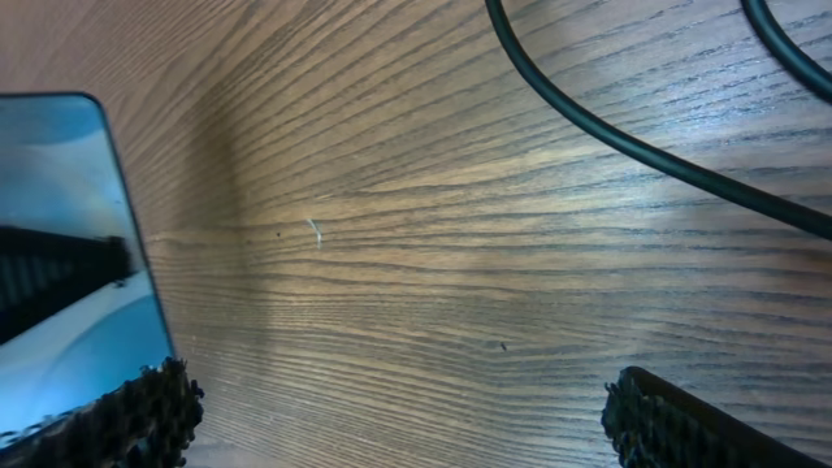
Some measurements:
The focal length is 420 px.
Along the approach vector, what's the offset from the TCP to the phone, in centimetres?
Answer:
~7.8 centimeters
In order to align with the phone, should the arm translate left or right?
Answer:
left
